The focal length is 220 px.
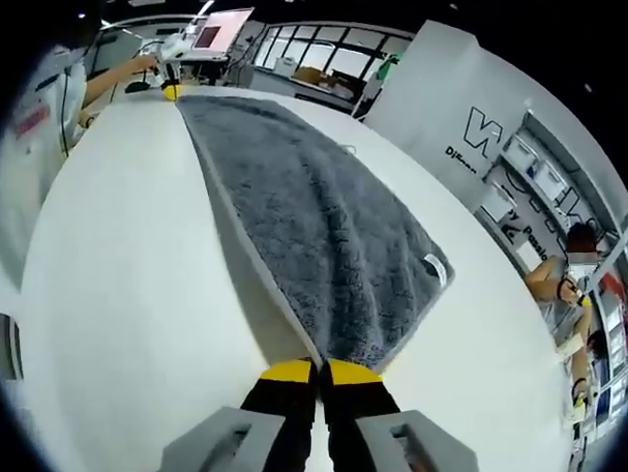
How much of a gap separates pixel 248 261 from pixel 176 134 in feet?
0.951

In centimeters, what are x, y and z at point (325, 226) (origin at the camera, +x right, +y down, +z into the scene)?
(1.1, -1.0, 21.6)

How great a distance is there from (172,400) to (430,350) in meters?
0.225

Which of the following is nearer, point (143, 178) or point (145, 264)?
point (145, 264)

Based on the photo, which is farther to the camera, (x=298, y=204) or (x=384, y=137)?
(x=384, y=137)

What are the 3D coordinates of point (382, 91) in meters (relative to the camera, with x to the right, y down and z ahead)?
(0.917, -2.031, 2.435)

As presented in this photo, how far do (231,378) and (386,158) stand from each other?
0.684 meters

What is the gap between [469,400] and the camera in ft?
0.454

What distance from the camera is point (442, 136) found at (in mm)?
2190

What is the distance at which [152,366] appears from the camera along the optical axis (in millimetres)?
86

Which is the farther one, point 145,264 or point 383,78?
point 383,78

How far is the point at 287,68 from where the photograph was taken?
2315mm

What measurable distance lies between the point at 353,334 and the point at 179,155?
0.981 ft

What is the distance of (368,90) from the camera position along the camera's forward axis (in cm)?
220.3

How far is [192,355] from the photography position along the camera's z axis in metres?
0.105

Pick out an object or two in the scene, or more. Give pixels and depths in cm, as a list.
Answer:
- towel (308,227): 20.8 cm
- small white tag (435,265): 25.9 cm

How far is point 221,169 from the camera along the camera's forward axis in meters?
0.239

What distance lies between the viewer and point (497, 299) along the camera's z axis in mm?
321
